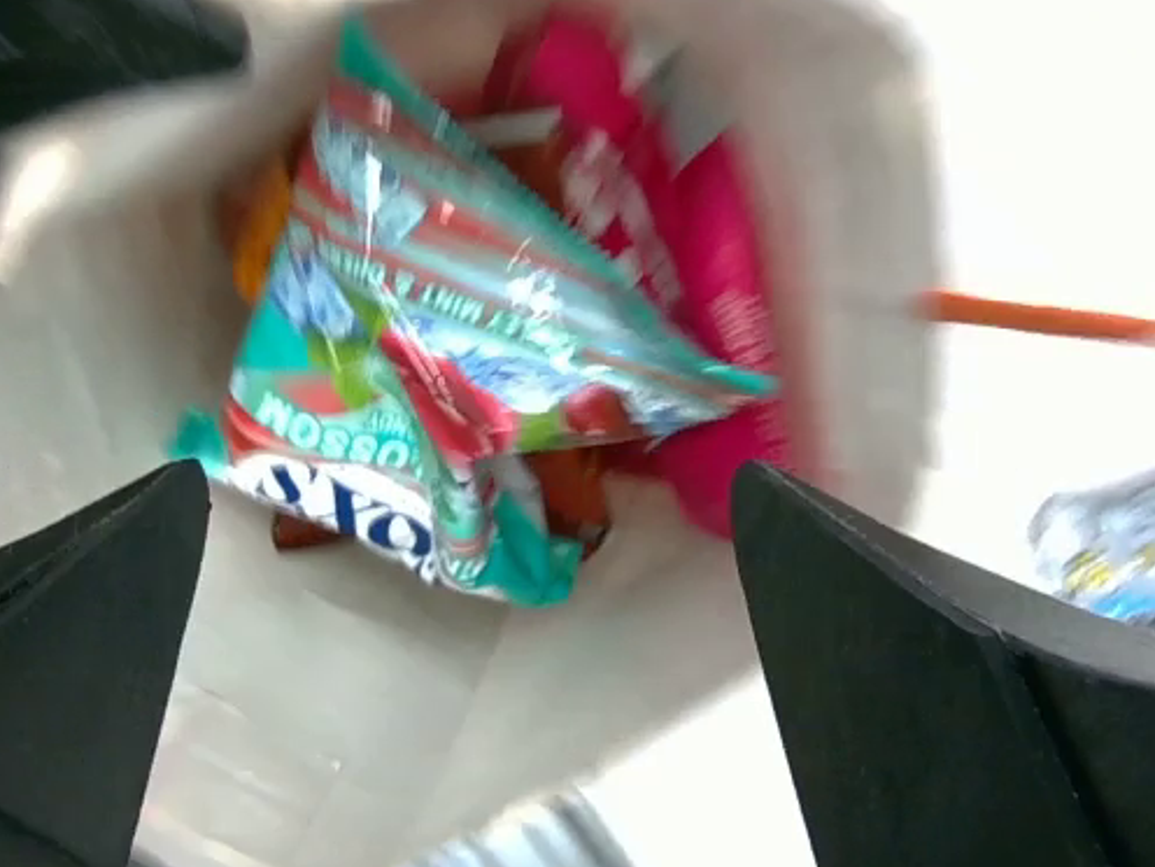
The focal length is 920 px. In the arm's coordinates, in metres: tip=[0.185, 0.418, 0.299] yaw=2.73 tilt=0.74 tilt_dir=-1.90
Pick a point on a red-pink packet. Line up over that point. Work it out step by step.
Red-pink packet: at (678, 250)
Where the gripper would land: (497, 386)
Error right in the picture ≈ 0.048 m
Error up in the picture ≈ 0.035 m
Picture right, in the arm's axes = (cos(yaw), sin(yaw)) = (cos(2.73), sin(2.73)) = (-0.916, 0.400)
Picture up, in the arm's axes = (-sin(yaw), cos(yaw)) = (-0.400, -0.916)
Move = error right × picture right + error up × picture up = 0.048 × (-0.916, 0.400) + 0.035 × (-0.400, -0.916) = (-0.058, -0.013) m
Goal = tip + move = (0.185, 0.418) + (-0.058, -0.013) = (0.127, 0.405) m
Distance to move = √((-0.058)² + (-0.013)²) = 0.059 m
Lined up before moving (within 0.02 m)? 0.059 ≥ 0.02, so no
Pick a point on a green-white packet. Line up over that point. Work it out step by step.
Green-white packet: at (457, 369)
Where the gripper would land: (497, 386)
Error right in the picture ≈ -0.011 m
Error up in the picture ≈ 0.004 m
Picture right, in the arm's axes = (cos(yaw), sin(yaw)) = (cos(2.73), sin(2.73)) = (-0.916, 0.400)
Picture up, in the arm's axes = (-sin(yaw), cos(yaw)) = (-0.400, -0.916)
Move = error right × picture right + error up × picture up = -0.011 × (-0.916, 0.400) + 0.004 × (-0.400, -0.916) = (0.008, -0.008) m
Goal = tip + move = (0.185, 0.418) + (0.008, -0.008) = (0.193, 0.410) m
Distance to move = √(0.008² + (-0.008)²) = 0.011 m
Lined up before moving (within 0.02 m)? 0.011 < 0.02, so yes
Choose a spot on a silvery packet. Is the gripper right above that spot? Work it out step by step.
Silvery packet: at (1128, 541)
Where the gripper would land: (497, 386)
Error right in the picture ≈ 0.288 m
Error up in the picture ≈ -0.102 m
Picture right, in the arm's axes = (cos(yaw), sin(yaw)) = (cos(2.73), sin(2.73)) = (-0.916, 0.400)
Picture up, in the arm's axes = (-sin(yaw), cos(yaw)) = (-0.400, -0.916)
Move = error right × picture right + error up × picture up = 0.288 × (-0.916, 0.400) + (-0.102) × (-0.400, -0.916) = (-0.223, 0.209) m
Goal = tip + move = (0.185, 0.418) + (-0.223, 0.209) = (-0.038, 0.627) m
Distance to move = √((-0.223)² + 0.209²) = 0.306 m
Lined up (within 0.02 m)? 0.306 ≥ 0.02, so no
